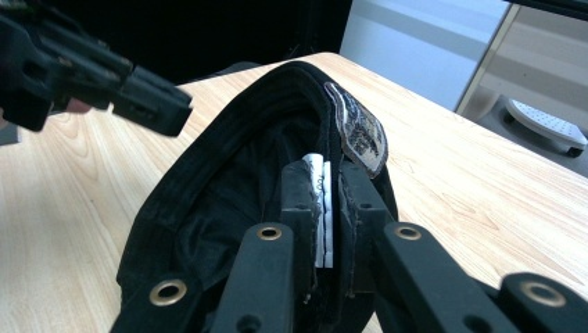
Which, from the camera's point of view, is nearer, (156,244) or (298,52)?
(156,244)

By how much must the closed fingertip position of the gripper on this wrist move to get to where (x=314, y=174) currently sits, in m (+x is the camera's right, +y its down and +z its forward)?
(-0.001, -0.004, 0.000)

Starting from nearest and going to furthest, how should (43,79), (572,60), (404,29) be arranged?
(43,79) < (572,60) < (404,29)

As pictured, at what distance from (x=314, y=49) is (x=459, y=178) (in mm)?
1240

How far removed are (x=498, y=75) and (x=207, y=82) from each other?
121.7cm

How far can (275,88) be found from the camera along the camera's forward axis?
216mm

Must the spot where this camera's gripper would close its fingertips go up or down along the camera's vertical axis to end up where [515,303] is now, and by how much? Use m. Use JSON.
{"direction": "down", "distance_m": 0.019}

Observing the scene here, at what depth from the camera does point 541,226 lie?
30.4 centimetres

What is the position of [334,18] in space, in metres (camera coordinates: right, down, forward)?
(0.190, -0.677, 1.381)

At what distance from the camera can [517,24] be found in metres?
1.070

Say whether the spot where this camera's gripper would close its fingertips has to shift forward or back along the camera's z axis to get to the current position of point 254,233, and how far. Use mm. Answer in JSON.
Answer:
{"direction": "back", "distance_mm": 39}

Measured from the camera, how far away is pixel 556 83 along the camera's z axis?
1.077m

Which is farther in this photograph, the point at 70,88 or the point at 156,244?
the point at 156,244

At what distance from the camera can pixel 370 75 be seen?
0.542m

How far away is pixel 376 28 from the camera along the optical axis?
1.425 metres

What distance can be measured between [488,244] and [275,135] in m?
0.223

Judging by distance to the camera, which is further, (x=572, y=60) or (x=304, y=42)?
(x=304, y=42)

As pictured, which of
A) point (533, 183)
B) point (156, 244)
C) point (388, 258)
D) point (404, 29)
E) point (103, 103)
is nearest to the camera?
point (388, 258)

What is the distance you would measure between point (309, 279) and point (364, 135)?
0.088 metres

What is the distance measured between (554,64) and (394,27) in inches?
24.37

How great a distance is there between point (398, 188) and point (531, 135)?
65.07 inches

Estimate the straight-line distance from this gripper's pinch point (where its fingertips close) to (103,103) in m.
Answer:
0.128

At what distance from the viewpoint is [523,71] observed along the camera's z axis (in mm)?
1127

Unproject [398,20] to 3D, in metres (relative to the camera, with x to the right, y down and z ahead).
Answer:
(0.471, -0.654, 1.343)

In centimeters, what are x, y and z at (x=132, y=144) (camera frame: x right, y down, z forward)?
(-17.9, -2.3, 33.3)

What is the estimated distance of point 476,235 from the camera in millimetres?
287

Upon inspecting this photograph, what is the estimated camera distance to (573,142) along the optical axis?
1.404m
